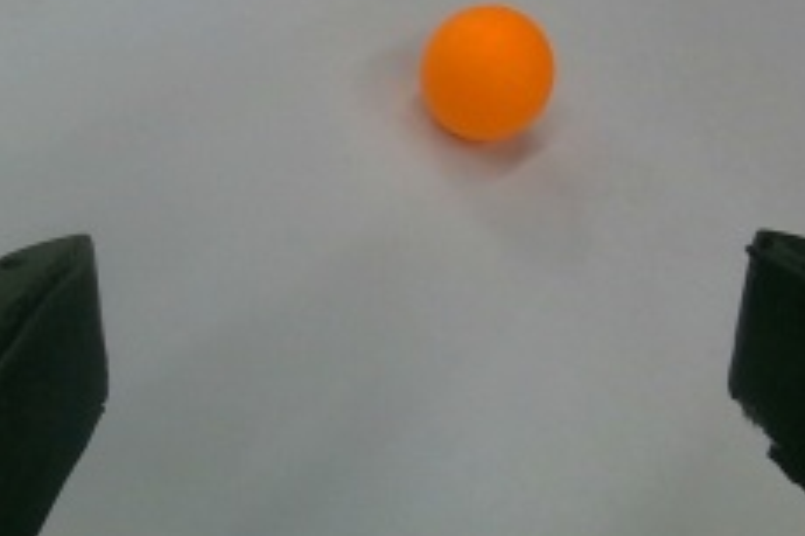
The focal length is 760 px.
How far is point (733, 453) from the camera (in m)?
0.191
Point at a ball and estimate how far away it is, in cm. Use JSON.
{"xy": [484, 71], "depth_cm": 21.5}
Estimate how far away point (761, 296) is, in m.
0.076
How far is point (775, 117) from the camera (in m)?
0.274
